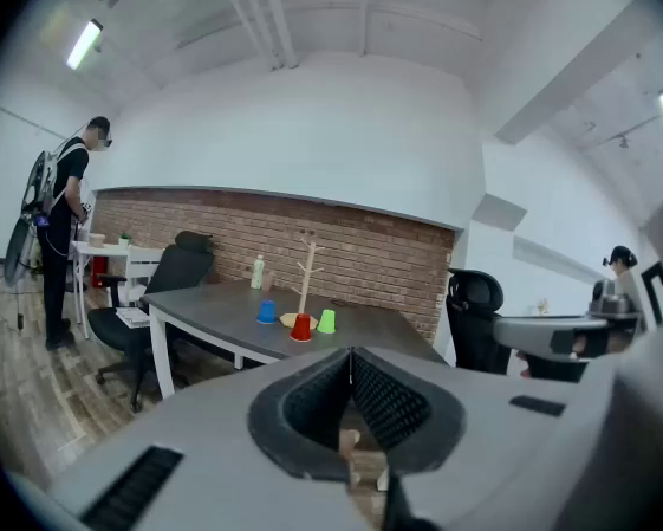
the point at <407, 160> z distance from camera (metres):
1.08
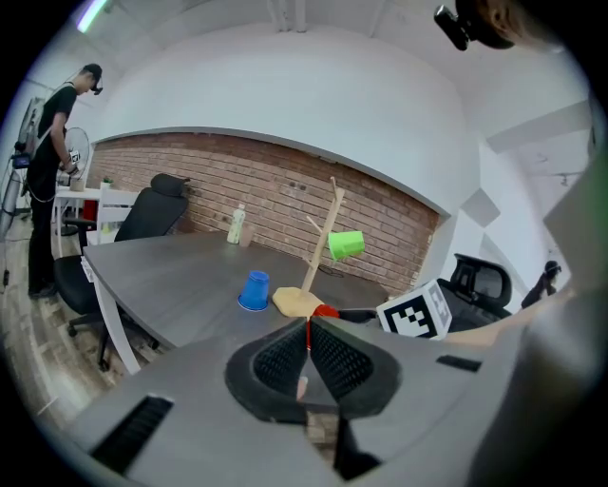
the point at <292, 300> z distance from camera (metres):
0.40
